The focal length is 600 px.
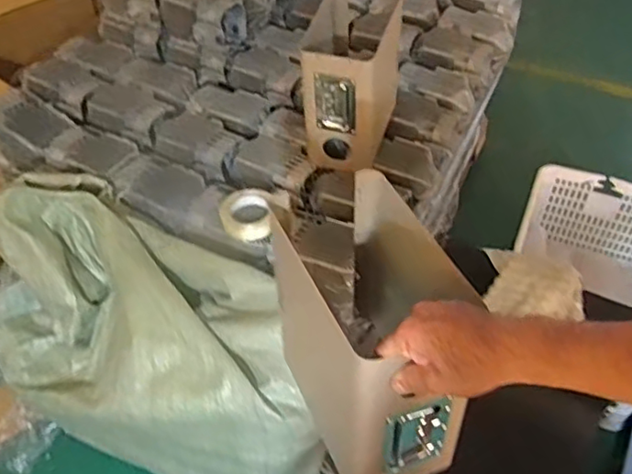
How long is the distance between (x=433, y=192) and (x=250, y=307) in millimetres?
535

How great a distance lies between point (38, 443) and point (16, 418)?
91 millimetres

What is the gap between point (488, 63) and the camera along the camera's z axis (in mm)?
1651

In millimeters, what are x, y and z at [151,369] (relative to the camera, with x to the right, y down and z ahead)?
(-292, 242, 1120)

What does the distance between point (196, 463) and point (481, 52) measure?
125.5cm

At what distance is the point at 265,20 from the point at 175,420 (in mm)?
1099

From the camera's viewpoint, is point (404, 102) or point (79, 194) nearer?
point (79, 194)

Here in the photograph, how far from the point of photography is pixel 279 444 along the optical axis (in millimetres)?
1096

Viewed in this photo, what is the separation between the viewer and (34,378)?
4.184 ft

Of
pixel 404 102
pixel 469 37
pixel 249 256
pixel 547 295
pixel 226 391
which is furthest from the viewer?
pixel 469 37

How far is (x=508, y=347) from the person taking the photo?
45.3cm

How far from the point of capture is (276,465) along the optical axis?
45.49 inches

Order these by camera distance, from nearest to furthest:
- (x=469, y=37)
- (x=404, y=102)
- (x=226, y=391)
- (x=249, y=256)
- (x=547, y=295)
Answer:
(x=547, y=295) < (x=226, y=391) < (x=249, y=256) < (x=404, y=102) < (x=469, y=37)

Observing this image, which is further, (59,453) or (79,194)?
(59,453)

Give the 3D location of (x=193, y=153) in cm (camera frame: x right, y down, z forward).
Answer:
(-27.2, -18.7, 142.1)

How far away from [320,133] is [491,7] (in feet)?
2.749

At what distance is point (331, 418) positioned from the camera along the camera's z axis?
0.704 meters

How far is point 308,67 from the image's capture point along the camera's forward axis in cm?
113.8

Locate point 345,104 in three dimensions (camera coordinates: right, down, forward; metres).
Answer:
(0.062, -0.259, 1.196)

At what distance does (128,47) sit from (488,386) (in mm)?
1512

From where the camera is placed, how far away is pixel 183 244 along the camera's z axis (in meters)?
1.214

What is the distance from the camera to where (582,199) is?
1767 mm

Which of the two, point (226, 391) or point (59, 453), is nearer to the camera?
point (226, 391)
